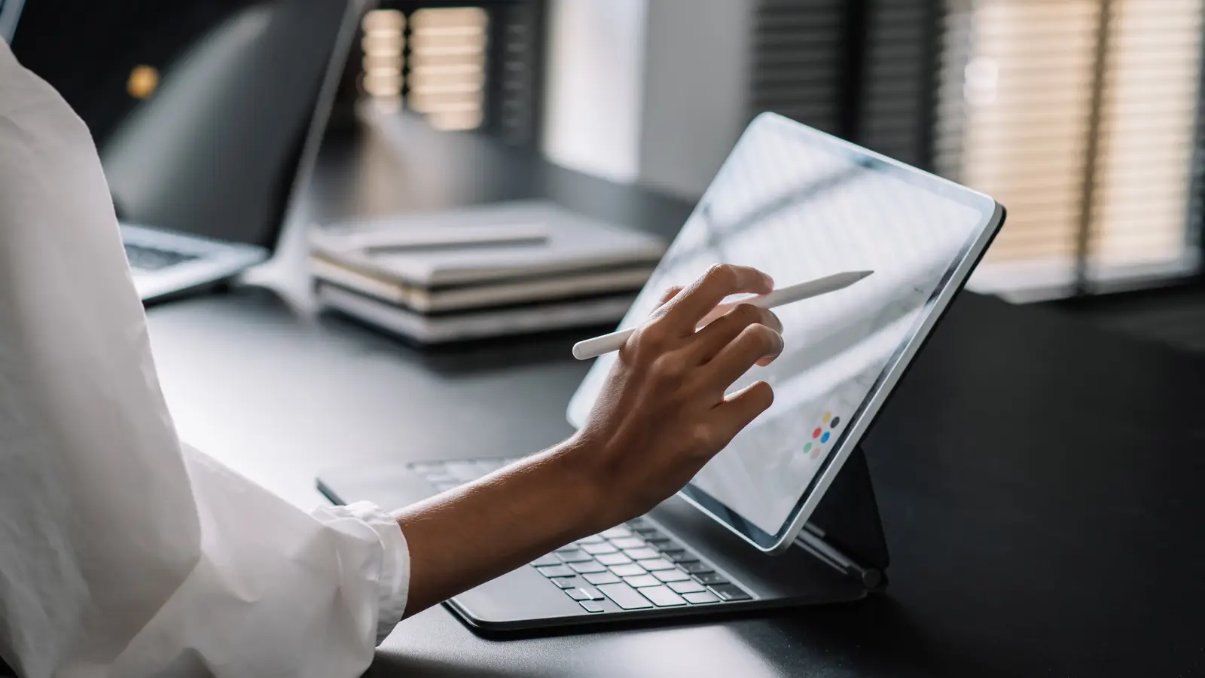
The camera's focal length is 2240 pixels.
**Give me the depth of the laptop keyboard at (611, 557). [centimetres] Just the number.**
115.6

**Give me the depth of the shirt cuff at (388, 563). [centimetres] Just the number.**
103.1

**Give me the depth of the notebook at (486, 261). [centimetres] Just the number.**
156.4

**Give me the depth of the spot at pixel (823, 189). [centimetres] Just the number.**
123.9

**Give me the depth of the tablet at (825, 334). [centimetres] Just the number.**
117.4

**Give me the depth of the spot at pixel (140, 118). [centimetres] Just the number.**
178.5

